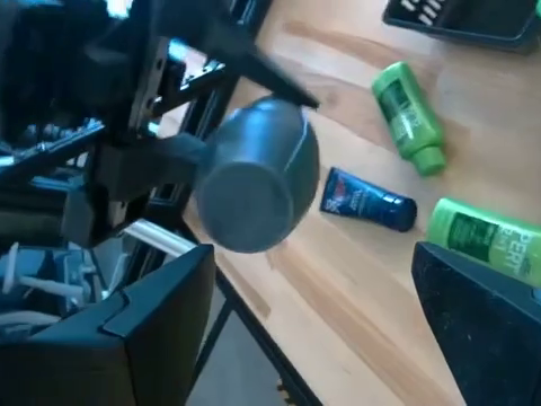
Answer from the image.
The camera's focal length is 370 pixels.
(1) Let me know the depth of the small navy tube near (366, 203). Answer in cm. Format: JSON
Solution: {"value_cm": 30.8}
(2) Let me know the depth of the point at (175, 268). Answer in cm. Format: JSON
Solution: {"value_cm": 8.7}
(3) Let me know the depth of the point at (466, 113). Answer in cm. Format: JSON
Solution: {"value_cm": 27.8}
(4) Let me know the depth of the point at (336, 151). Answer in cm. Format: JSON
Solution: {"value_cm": 36.9}
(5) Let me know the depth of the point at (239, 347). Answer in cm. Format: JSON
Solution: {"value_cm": 163.7}
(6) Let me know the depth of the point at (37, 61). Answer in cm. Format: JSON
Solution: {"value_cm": 14.9}
